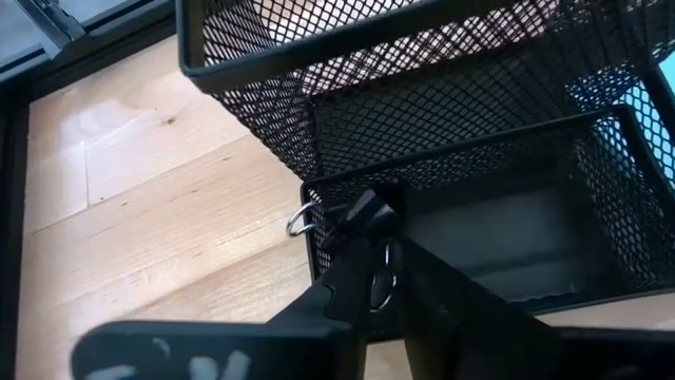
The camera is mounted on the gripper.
Report the depth value at the spot at pixel x=553, y=174. No need to be exact. Answer: 15cm
From where the camera stands, is the spot at pixel x=59, y=210 or the spot at pixel x=457, y=170 closer? Answer: The spot at pixel x=457, y=170
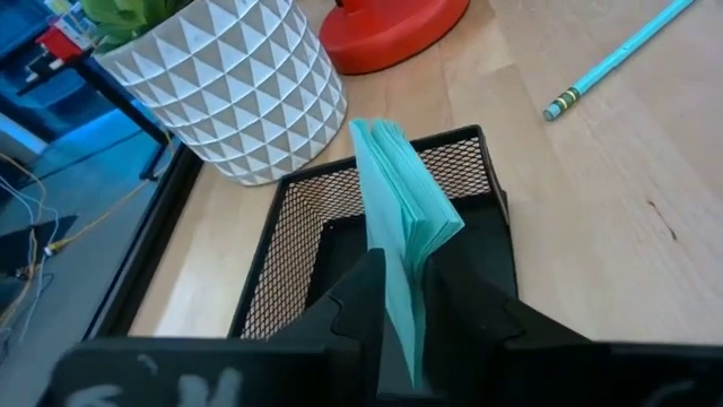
Report the depth value at the light-blue notepad @ x=402, y=215. No need to be exact. Answer: 10cm
From where the camera stands, is the spot at pixel x=27, y=245 or the spot at pixel x=156, y=249 closer? Answer: The spot at pixel x=156, y=249
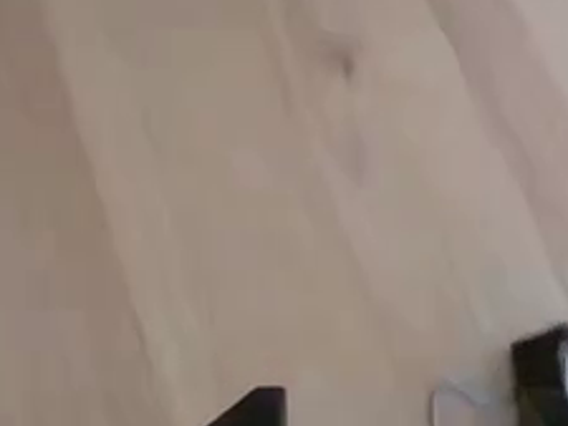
Report the depth value at the clip @ x=551, y=361. No need to be exact. Answer: 17cm
From where the camera stands, is the spot at pixel x=1, y=18 or the spot at pixel x=546, y=28 closer? Answer: The spot at pixel x=1, y=18
